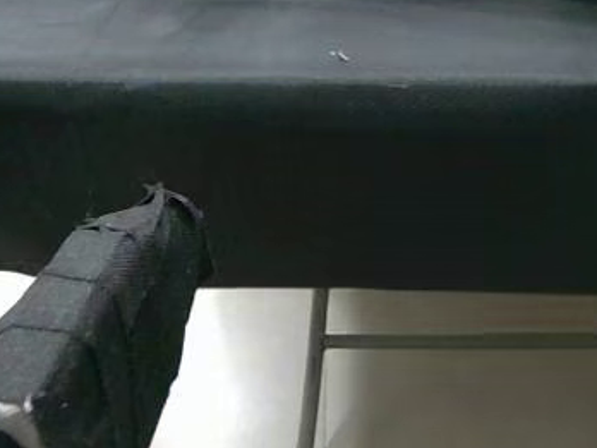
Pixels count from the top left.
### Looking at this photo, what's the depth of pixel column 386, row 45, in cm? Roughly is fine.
About 26cm.

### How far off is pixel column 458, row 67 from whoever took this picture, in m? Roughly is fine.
About 0.25m.

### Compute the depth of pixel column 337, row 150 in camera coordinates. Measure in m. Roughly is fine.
About 0.25m.

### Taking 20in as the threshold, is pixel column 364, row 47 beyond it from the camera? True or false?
False.

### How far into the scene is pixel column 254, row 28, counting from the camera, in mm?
About 278mm.

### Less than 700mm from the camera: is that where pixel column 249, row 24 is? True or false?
True.

